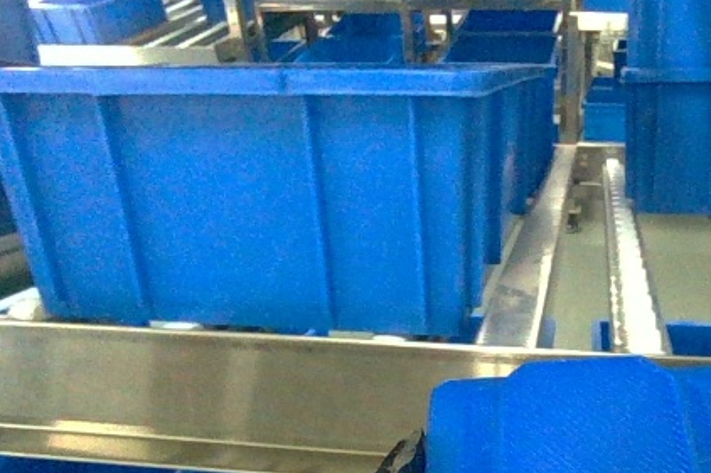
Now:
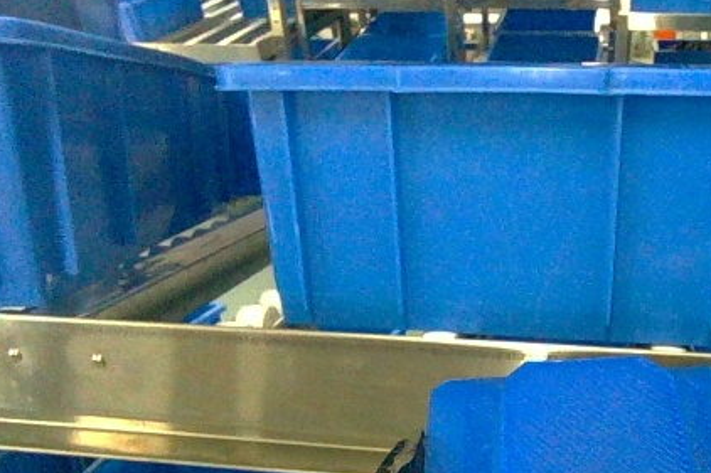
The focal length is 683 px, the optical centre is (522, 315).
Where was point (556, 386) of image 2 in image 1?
on the gripper
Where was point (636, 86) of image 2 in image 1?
[316, 86]
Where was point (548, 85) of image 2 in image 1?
[235, 85]
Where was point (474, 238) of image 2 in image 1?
[196, 232]
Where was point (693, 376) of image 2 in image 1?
on the gripper
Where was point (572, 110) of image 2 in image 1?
[263, 109]
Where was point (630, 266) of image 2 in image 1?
[341, 258]
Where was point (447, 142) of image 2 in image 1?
[157, 141]
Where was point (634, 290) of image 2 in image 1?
[348, 281]
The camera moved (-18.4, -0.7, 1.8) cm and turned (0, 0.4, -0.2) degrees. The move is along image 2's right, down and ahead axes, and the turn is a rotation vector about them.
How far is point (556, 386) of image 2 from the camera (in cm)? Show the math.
Match in image 1: it moves with the camera, so can't triangulate
Estimated depth ≈ 8.0 cm
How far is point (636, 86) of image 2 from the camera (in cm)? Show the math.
Match in image 1: (316, 86)
Lens distortion: small
Without the rotation = (316, 86) rotated by (0, -0.4, 0.2) degrees = (312, 85)
Parallax in x = 312 − 636 = -324 px
Pixels from centre = 312 − 522 = -210 px
Depth = (focal length × move right − pixels from centre × move ahead) / parallax = (683 × (-18.4) − (-210) × 1.8) / (-324) = (-12567.2 − (-378)) / (-324) = -12189.2 / (-324) = 37.6 cm
